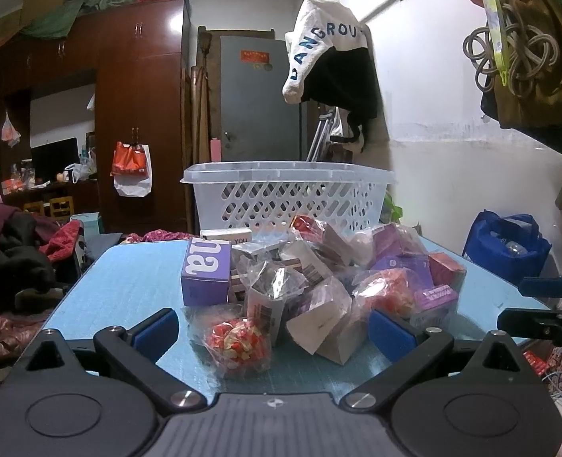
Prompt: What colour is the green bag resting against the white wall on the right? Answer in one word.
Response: Blue

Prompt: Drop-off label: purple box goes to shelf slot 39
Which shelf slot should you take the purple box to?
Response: The purple box should go to shelf slot 39.

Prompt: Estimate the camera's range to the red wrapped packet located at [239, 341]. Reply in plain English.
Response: Around 18.4 centimetres.

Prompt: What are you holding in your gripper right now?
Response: I'm not holding anything; my gripper is empty.

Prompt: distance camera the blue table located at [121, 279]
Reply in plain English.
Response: Depth: 33.5 centimetres.

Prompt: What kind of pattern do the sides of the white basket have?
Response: Rows of small holes

